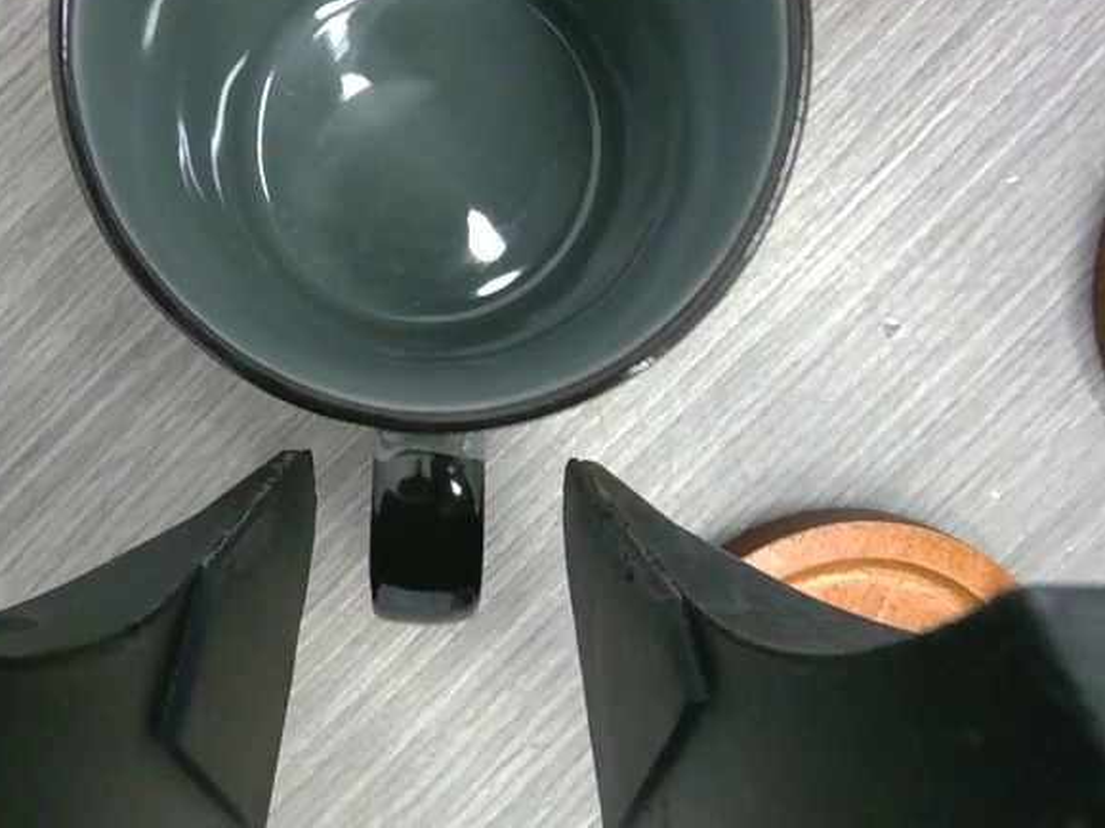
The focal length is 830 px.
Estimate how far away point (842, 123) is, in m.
0.194
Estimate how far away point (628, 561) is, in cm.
9.5
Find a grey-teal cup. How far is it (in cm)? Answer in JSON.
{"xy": [430, 121], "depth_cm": 17.5}
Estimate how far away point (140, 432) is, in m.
0.194
